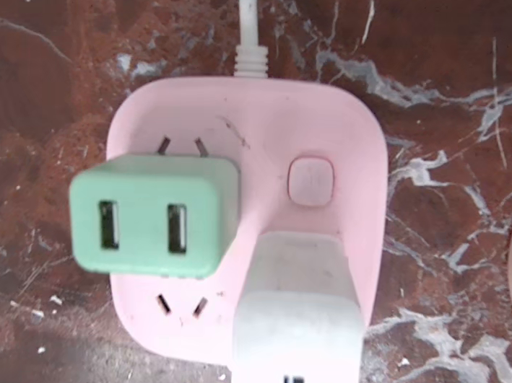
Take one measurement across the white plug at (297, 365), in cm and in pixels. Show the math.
Real size ≈ 3.2 cm
Edge pixels: (232, 358), (359, 372)
Apparent size = √((359 − 232)² + (372 − 358)²) = 128 px
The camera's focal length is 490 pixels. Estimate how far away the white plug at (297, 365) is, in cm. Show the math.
Depth = focal length × real size / apparent size = 490 × 3.2 / 128 = 12.2 cm
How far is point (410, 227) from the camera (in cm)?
19.6
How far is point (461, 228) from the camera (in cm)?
19.5
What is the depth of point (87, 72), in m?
0.193
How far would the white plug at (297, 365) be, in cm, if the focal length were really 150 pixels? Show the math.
Depth = focal length × real size / apparent size = 150 × 3.2 / 128 = 3.8 cm
